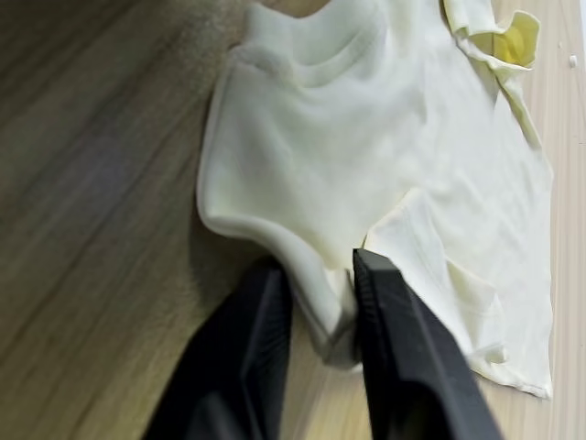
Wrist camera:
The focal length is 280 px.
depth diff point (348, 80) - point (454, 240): -63 millimetres
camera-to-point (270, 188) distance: 88 millimetres
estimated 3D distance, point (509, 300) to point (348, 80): 213 millimetres
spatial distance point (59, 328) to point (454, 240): 192 millimetres
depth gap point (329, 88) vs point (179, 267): 25 millimetres
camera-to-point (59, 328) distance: 68 millimetres
